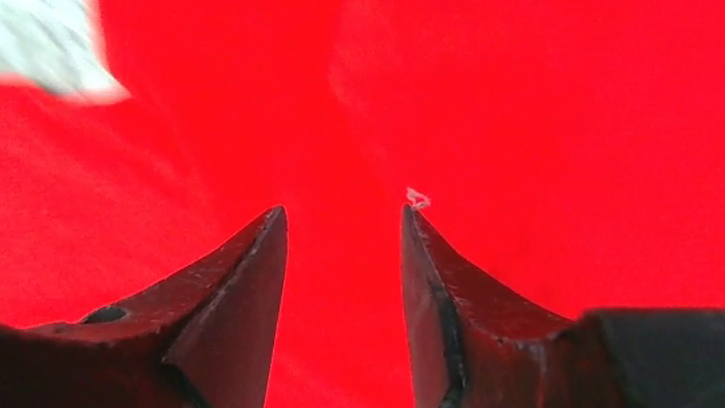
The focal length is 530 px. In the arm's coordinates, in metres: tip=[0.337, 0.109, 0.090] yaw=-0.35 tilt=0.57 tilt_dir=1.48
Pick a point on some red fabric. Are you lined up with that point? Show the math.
Red fabric: at (516, 30)
Where the gripper would land: (378, 140)
Offset right in the picture ≈ 0.052 m
Offset up in the picture ≈ 0.047 m
Picture right, in the arm's axes = (cos(yaw), sin(yaw)) = (cos(-0.35), sin(-0.35)) = (0.939, -0.343)
Picture up, in the arm's axes = (-sin(yaw), cos(yaw)) = (0.343, 0.939)
Move = offset right × picture right + offset up × picture up = 0.052 × (0.939, -0.343) + 0.047 × (0.343, 0.939) = (0.065, 0.026) m
Goal = tip + move = (0.337, 0.109) + (0.065, 0.026) = (0.402, 0.135) m
Distance to move = √(0.065² + 0.026²) = 0.070 m
Lined up (within 0.02 m)? 0.070 ≥ 0.02, so no
